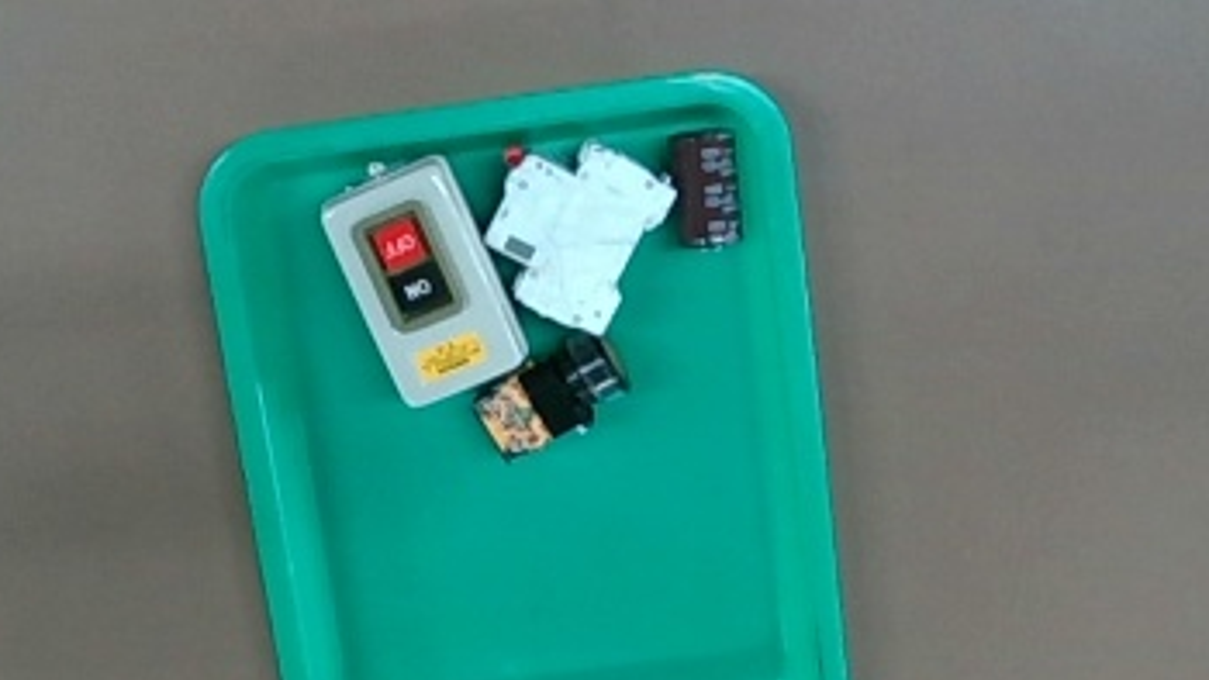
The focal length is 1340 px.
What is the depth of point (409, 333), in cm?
57.7
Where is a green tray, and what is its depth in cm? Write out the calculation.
Location: (606, 612)
Endpoints: (251, 485), (815, 407)
Size in pixels = sqrt((815 - 251)**2 + (485 - 407)**2) = 569 px
Real size ~ 26.1 cm
Depth = focal length * real size / size in pixels = 1340 * 26.1 / 569 = 61.5 cm
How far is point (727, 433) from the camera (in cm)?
63.5
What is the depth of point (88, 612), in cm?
65.5
